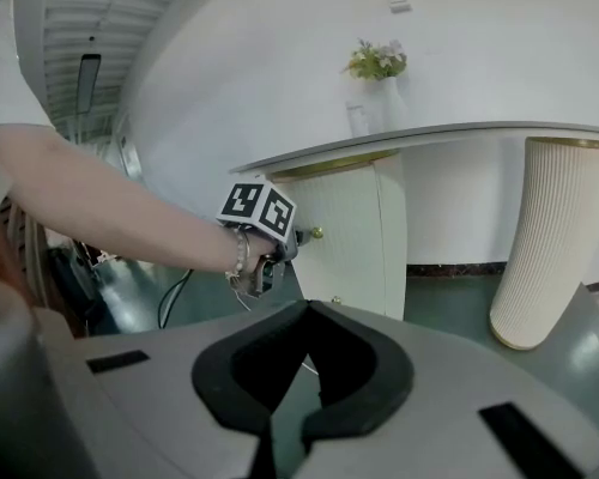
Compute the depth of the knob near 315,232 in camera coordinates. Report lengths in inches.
16.3 in.

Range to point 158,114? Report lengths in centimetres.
130.6 cm.

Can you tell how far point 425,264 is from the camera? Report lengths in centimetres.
88.5 cm.

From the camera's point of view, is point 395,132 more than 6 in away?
Yes.

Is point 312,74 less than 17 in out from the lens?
No.

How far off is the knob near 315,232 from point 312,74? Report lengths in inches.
31.0 in.

